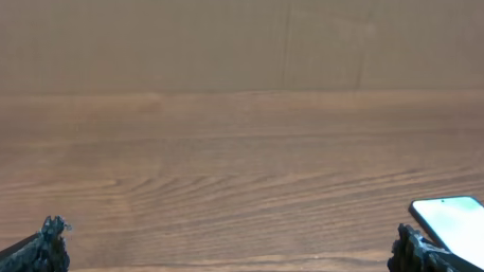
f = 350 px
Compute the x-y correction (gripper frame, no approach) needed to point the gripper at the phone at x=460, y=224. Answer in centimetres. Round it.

right: 22 centimetres and down: 16 centimetres

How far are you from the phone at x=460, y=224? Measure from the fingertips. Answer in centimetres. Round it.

approx. 34 centimetres

